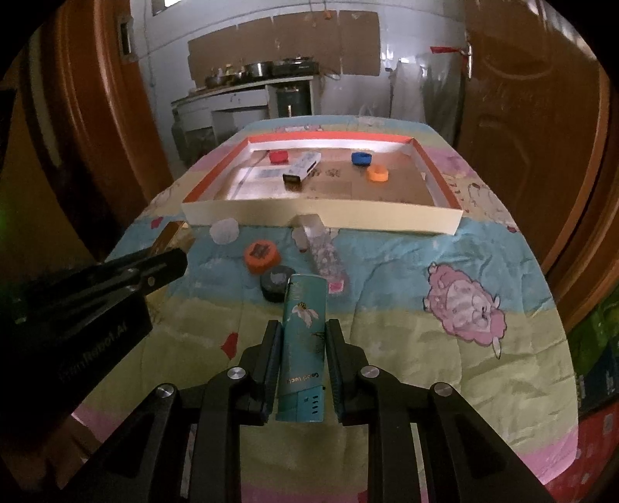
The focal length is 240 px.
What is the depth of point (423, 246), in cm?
20.1
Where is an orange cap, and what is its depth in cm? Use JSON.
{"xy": [261, 255], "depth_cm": 19.8}
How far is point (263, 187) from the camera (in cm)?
29.5
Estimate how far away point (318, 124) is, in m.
0.528
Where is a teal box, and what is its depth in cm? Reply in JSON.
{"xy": [301, 395], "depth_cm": 9.7}
